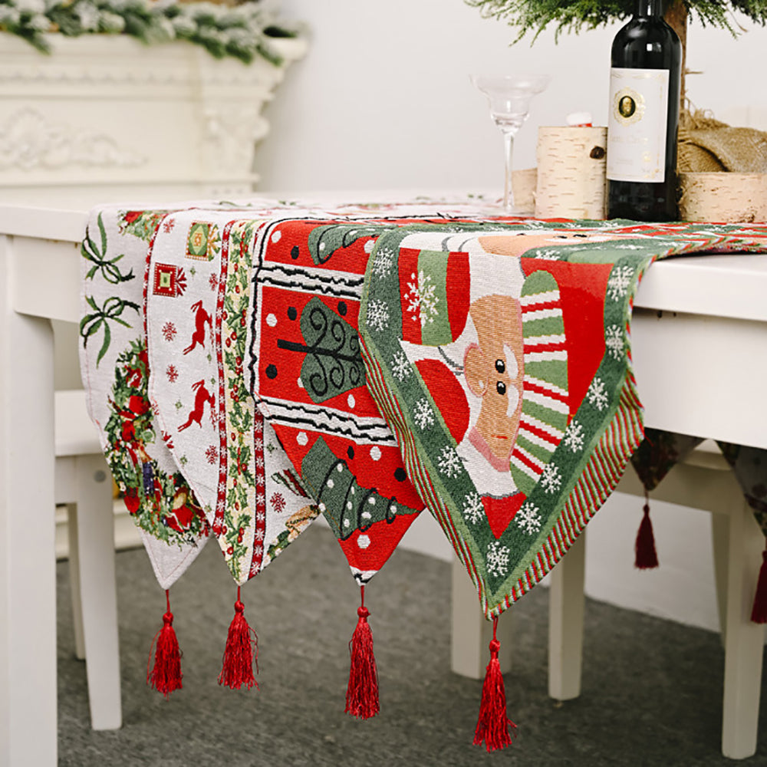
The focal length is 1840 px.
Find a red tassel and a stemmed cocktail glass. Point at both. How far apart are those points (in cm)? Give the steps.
Red tassel: at (494, 704), depth ≈ 160.6 cm
Stemmed cocktail glass: at (510, 113), depth ≈ 207.2 cm
Difference in the image plane ≈ 58.5 cm
Depth difference = 207.2 − 160.6 = 46.6 cm
Straight-line distance = √(difference in the image plane² + depth difference²) = √(58.5² + 46.6²) = 74.8 cm
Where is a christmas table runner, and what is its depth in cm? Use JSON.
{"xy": [129, 390], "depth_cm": 196.3}
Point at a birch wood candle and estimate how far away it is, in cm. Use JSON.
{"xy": [571, 172], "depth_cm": 192.3}
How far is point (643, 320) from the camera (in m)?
1.546
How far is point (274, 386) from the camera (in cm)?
175.4
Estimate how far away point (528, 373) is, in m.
1.548
